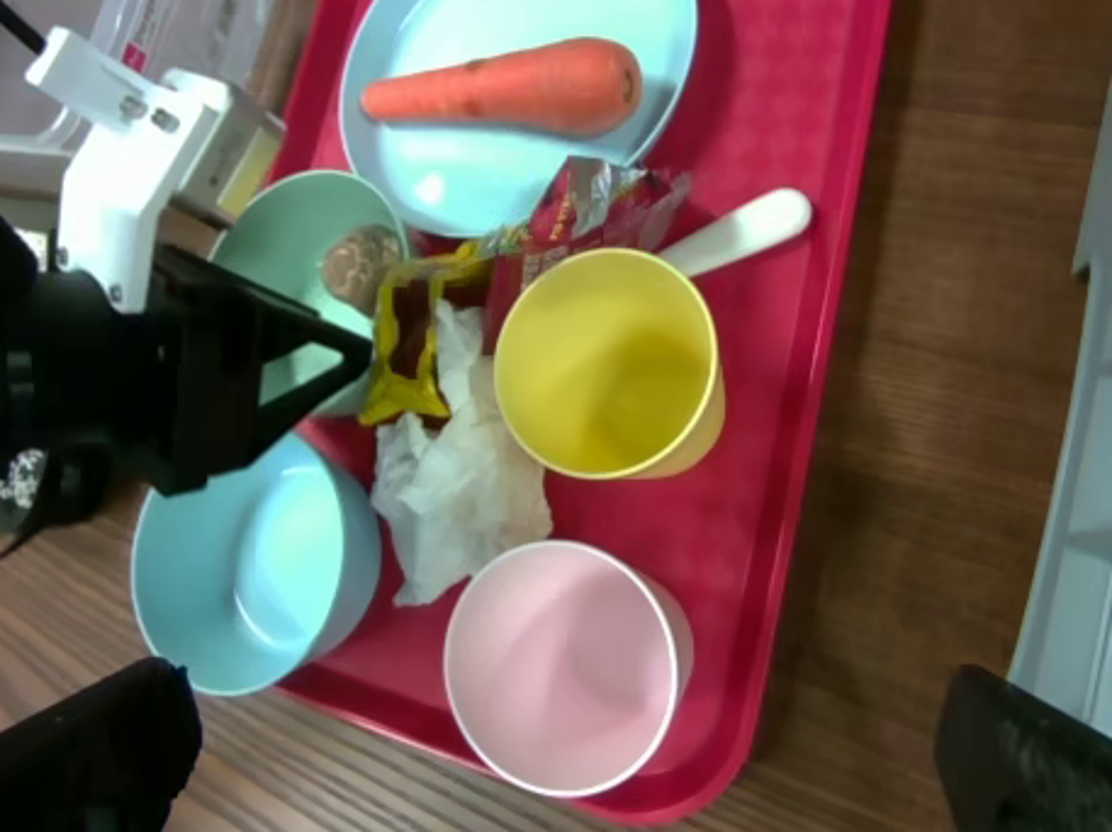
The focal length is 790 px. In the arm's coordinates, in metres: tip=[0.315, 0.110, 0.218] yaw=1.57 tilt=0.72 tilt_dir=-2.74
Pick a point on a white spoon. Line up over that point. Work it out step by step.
White spoon: pixel (745, 225)
Spot straight below the gripper: (749, 627)
Offset right in the picture: about 0.006 m
Offset up in the picture: about 0.160 m
Picture right, in the arm's axes = (cos(yaw), sin(yaw)) = (cos(1.57), sin(1.57)) = (0.001, 1.000)
Picture up, in the arm's axes = (-sin(yaw), cos(yaw)) = (-1.000, 0.001)
Move = offset right * picture right + offset up * picture up = 0.006 * (0.001, 1.000) + 0.160 * (-1.000, 0.001) = (-0.160, 0.006) m
New position = tip + move = (0.315, 0.110) + (-0.160, 0.006) = (0.155, 0.116) m
Distance to move = sqrt((-0.160)^2 + 0.006^2) = 0.160 m
Lined up to begin with (within 0.02 m)? 0.160 >= 0.02, so no
